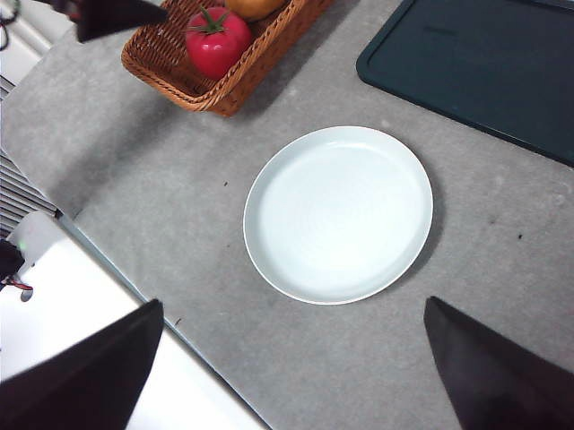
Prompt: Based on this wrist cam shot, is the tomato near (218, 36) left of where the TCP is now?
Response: yes

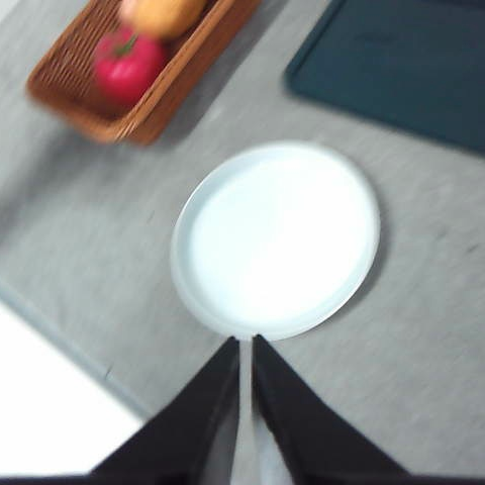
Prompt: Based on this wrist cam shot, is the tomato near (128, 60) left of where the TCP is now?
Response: yes

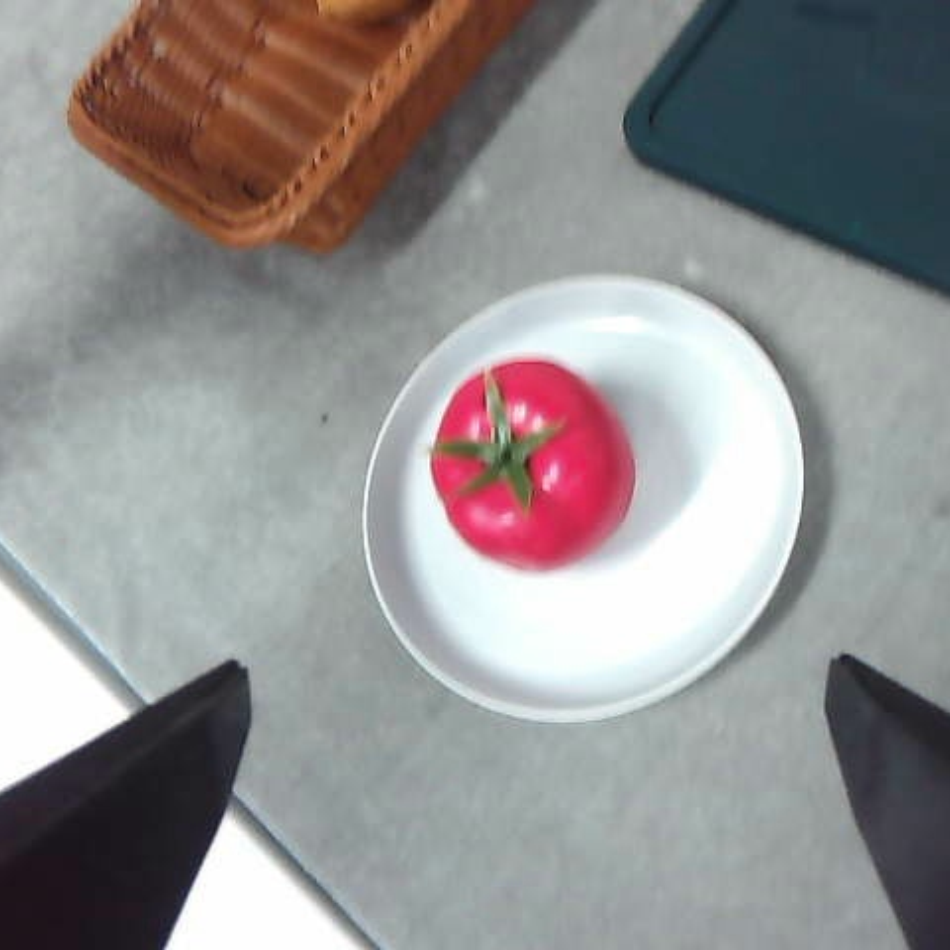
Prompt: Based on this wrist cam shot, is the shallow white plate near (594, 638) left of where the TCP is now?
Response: no

